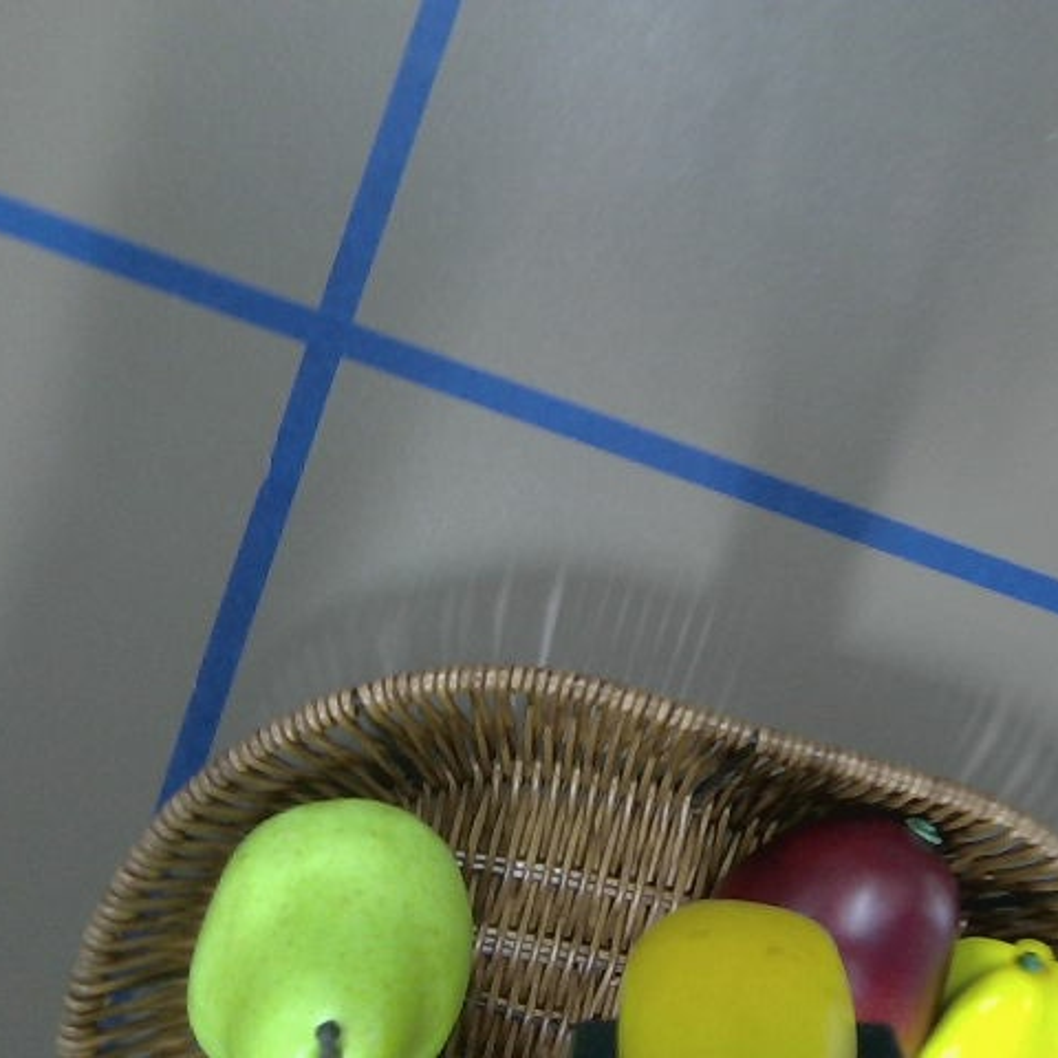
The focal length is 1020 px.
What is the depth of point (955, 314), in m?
0.297
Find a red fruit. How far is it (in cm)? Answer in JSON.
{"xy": [871, 876], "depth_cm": 26.0}
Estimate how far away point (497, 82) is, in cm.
28.2
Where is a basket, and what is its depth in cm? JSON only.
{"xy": [591, 803], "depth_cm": 29.7}
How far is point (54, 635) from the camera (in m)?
0.293
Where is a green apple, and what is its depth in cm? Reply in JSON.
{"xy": [331, 953], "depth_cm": 22.7}
